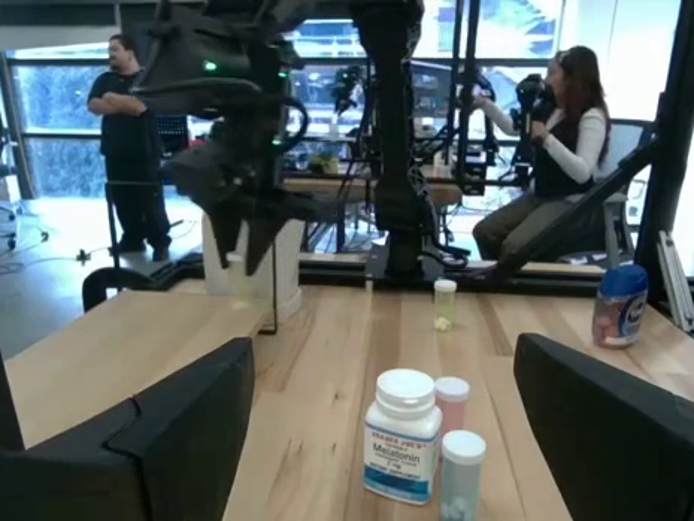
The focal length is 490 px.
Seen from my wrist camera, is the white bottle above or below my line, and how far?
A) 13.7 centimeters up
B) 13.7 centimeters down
B

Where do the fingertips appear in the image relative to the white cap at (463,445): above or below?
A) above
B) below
A

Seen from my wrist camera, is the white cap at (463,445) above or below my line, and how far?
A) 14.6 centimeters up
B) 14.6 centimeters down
B

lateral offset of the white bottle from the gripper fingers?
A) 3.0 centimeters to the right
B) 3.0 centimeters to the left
A

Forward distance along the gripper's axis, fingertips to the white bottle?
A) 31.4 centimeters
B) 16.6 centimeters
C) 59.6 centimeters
B

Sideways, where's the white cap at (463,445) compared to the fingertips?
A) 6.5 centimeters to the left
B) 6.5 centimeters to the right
B

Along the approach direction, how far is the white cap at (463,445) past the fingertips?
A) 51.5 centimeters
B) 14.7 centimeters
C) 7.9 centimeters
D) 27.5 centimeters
B

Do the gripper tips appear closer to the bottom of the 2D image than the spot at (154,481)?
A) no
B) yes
A

